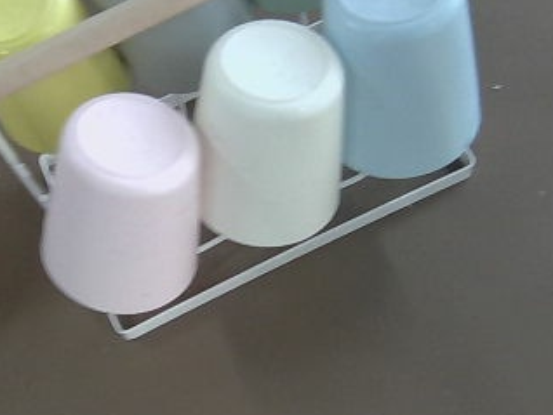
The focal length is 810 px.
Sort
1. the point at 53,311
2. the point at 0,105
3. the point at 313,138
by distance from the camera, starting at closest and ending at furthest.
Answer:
the point at 313,138, the point at 0,105, the point at 53,311

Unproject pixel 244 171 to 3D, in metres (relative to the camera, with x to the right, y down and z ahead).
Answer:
(-0.014, -0.016, 0.350)

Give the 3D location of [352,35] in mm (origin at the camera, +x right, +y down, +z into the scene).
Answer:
(30, -70, 345)

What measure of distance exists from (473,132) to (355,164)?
0.06 meters

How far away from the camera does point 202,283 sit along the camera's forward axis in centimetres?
46.9

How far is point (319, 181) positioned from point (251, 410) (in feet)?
0.48

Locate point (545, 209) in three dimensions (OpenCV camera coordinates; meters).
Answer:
(0.151, 0.002, 0.477)

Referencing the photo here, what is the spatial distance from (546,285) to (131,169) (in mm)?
253

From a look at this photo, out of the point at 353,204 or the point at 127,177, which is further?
the point at 353,204

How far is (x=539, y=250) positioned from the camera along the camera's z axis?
467 mm

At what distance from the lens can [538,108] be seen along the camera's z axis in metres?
0.50

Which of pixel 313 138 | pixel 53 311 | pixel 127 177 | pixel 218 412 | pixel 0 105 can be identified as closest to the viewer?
pixel 127 177

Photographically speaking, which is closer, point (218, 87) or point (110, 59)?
point (218, 87)

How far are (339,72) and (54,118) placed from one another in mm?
146

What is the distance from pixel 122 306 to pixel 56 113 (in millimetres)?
102

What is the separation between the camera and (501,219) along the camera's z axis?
47.6 centimetres

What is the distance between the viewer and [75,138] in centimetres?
32.3

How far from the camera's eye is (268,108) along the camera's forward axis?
12.94 inches

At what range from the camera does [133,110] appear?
337 millimetres

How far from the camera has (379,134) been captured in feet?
1.23

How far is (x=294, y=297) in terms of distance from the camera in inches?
18.26

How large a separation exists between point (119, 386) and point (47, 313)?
0.211 feet
